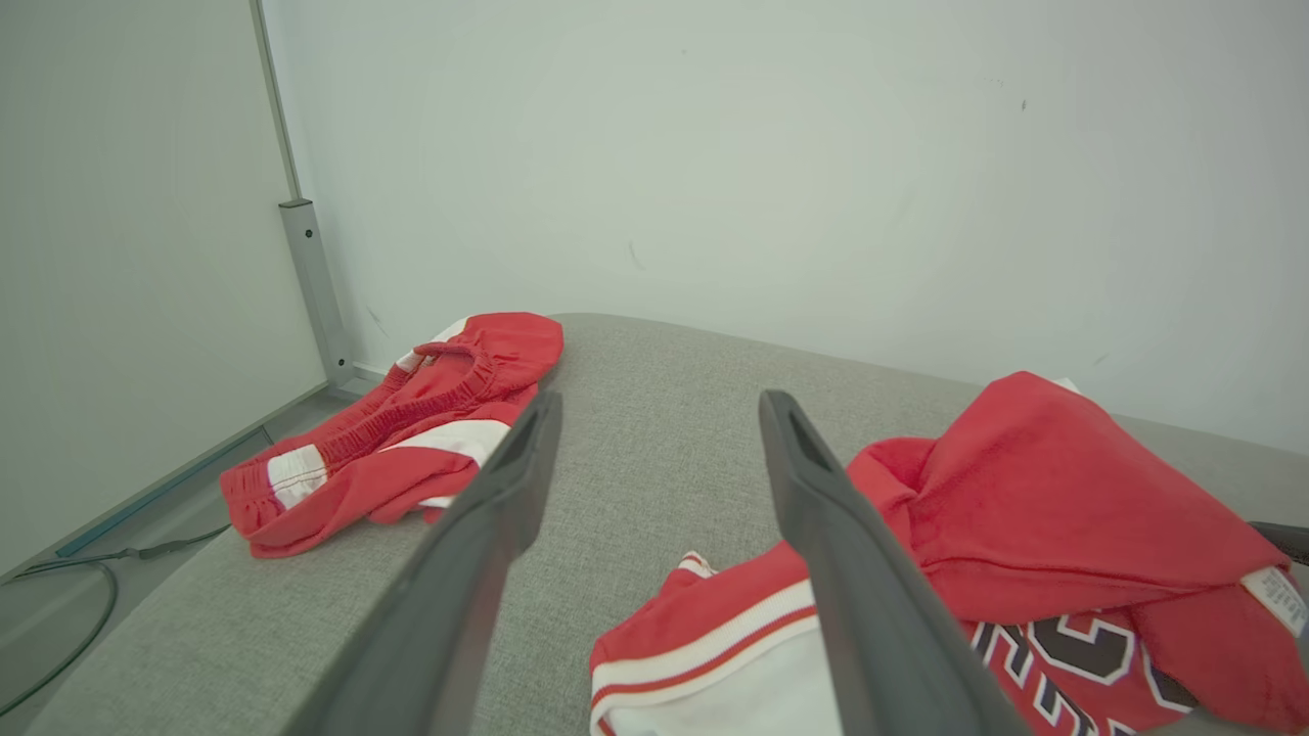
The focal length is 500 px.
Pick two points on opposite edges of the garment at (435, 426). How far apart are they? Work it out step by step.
Physical size ≈ 22.3 cm
Edge pixels: (251, 547), (562, 343)
Size in pixels = √((562 − 251)² + (547 − 343)²) = 372 px
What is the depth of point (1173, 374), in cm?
52.0
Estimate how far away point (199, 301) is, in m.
0.600
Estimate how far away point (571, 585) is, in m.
0.222
